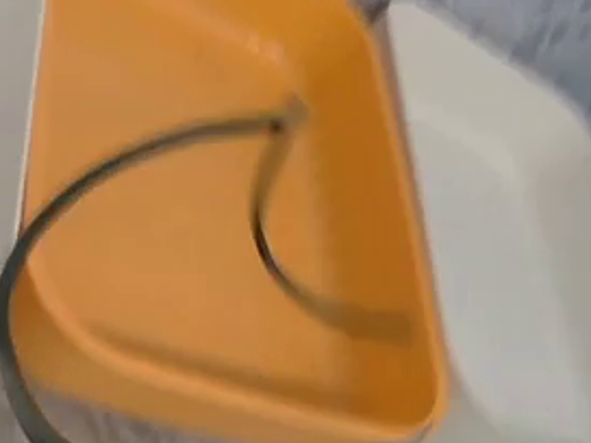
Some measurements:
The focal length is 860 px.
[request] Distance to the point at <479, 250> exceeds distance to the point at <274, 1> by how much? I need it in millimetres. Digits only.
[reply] 93
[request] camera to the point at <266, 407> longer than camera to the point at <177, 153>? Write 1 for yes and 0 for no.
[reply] 0
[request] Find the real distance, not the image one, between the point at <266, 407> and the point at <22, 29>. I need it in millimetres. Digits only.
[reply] 214
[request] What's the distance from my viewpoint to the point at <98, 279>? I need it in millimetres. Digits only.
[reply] 433
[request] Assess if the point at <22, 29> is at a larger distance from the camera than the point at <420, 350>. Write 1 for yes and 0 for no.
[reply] 0
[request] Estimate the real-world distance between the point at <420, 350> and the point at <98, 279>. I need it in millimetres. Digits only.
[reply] 180
